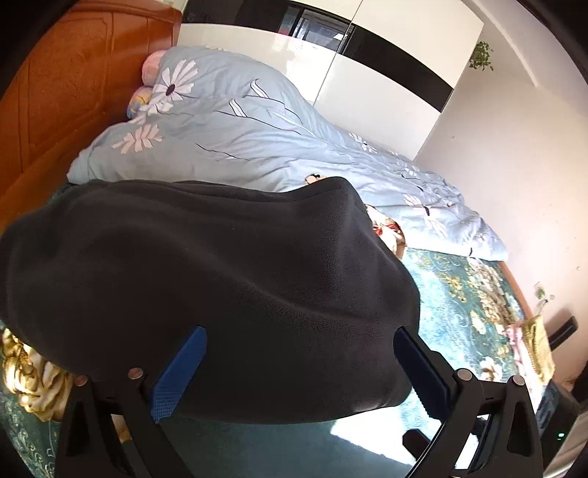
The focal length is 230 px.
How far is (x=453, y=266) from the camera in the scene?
0.75 m

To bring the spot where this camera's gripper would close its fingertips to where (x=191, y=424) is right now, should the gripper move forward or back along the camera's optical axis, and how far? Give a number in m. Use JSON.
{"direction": "forward", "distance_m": 0.091}

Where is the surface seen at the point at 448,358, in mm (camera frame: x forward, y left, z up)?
(438, -389, -259)

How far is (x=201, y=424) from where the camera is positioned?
0.746 feet

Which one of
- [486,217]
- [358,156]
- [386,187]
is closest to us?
[386,187]

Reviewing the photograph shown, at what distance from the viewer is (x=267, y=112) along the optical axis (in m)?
0.66

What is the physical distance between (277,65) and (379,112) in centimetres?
84.9

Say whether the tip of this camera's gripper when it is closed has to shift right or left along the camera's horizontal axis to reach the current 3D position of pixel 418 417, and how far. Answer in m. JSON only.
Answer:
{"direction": "right", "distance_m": 0.243}

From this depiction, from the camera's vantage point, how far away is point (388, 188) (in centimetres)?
88.2

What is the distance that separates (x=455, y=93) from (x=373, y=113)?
2.11 m

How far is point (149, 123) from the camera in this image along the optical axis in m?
0.51

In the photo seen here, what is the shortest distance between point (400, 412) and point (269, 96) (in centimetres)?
99.1

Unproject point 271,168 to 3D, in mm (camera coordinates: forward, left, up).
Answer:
(591, 70, 245)

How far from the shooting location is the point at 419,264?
66.0 centimetres

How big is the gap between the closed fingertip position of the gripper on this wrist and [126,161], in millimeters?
555

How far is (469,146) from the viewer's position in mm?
1938

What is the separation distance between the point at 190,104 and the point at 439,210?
1.13 m

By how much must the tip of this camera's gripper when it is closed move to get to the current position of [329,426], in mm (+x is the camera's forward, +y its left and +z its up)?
(151, -53, -234)

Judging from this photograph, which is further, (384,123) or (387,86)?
(384,123)

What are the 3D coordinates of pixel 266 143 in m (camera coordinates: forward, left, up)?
(0.639, 0.095, 0.355)

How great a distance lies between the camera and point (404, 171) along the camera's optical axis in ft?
4.14

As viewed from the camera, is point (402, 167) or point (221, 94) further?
point (402, 167)

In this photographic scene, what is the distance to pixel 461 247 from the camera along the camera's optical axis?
0.81 metres

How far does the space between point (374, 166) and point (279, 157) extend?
0.66 meters

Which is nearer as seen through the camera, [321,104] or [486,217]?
[321,104]

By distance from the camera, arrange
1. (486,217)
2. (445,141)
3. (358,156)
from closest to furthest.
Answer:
(358,156) < (486,217) < (445,141)

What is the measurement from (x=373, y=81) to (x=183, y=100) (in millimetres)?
1372
